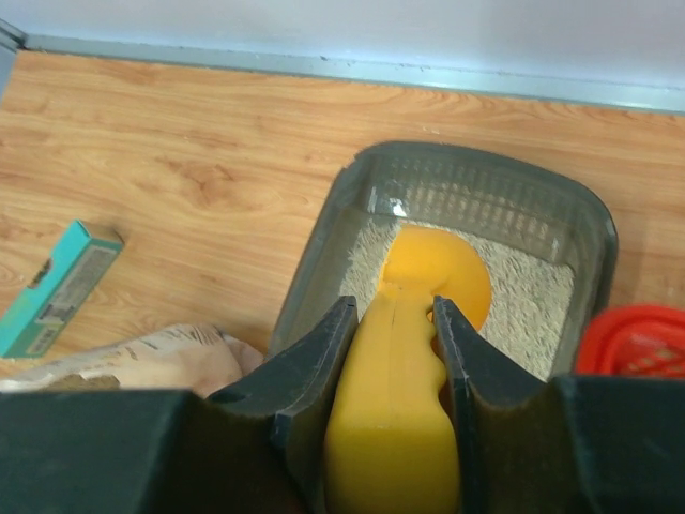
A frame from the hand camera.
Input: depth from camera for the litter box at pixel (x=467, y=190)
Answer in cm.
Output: It's roughly 39.9 cm from the lens.
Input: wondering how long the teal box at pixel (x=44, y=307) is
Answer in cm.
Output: 19.3 cm, roughly.
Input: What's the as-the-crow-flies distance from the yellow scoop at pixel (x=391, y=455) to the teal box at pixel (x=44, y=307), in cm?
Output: Roughly 62.9 cm.
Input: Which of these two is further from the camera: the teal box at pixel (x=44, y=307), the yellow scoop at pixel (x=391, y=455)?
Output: The teal box is farther.
